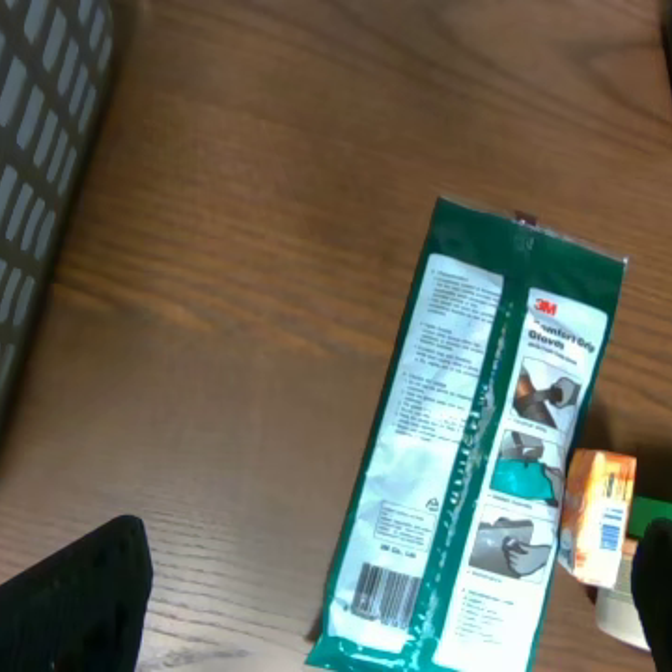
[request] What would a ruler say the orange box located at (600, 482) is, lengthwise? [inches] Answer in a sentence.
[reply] Physically, the orange box located at (600, 482) is about 2.9in in length.
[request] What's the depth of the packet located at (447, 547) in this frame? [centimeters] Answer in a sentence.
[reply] Looking through the camera, the packet located at (447, 547) is about 36.6cm away.
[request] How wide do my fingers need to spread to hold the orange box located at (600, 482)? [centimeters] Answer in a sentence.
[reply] The orange box located at (600, 482) measures 3.6cm across.
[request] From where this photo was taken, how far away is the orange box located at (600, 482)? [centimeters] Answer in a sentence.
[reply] Seen from the camera, the orange box located at (600, 482) lies at a depth of 35.0cm.
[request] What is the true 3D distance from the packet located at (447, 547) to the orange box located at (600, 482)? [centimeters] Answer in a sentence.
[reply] The packet located at (447, 547) and the orange box located at (600, 482) sit about 9.8cm from each other.
